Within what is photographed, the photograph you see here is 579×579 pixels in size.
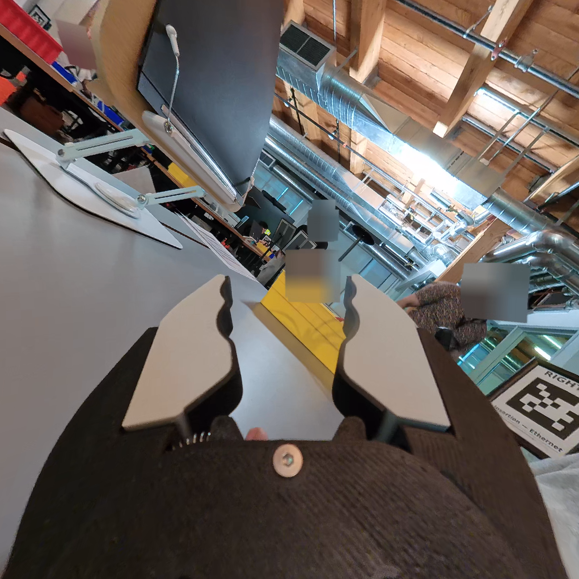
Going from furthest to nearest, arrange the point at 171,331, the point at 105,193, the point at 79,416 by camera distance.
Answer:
the point at 105,193
the point at 171,331
the point at 79,416

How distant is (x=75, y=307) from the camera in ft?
0.55

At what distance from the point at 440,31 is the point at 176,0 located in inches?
132.63

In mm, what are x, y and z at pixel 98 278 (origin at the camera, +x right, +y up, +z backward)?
(-163, 9, -215)

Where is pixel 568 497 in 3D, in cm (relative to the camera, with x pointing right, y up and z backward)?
(30.8, -23.1, -27.0)

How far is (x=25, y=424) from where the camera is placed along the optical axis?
10.0 cm

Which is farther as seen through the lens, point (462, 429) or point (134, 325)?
point (134, 325)

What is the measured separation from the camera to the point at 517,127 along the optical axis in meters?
2.52

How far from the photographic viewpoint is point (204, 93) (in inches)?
13.34

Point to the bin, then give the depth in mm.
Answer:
(303,325), 604 mm

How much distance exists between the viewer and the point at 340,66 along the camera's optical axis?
2720 millimetres

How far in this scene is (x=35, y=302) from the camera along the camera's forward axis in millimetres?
149

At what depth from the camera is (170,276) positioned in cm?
34.0

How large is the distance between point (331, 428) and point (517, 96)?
11.528 feet

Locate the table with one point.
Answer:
(75, 299)

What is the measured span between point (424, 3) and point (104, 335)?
3.65 metres

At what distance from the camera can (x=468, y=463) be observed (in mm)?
52

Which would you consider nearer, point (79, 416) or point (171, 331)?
point (79, 416)

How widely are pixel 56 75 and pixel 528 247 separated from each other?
348.0 centimetres
